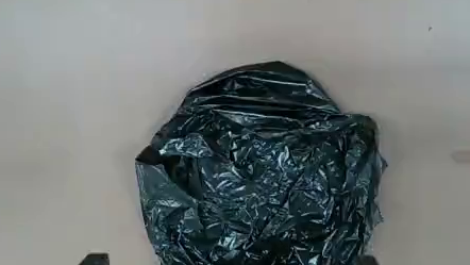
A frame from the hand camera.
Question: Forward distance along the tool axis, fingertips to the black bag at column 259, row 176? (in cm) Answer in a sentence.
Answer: The axial distance from the jaws to the black bag at column 259, row 176 is 41.3 cm.

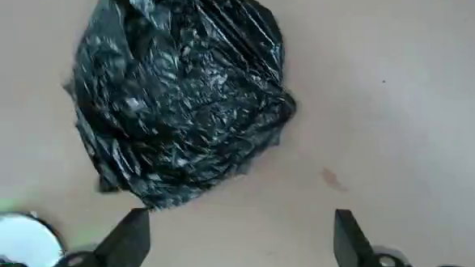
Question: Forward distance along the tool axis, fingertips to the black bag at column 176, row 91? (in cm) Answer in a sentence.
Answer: The axial distance from the jaws to the black bag at column 176, row 91 is 35.5 cm.

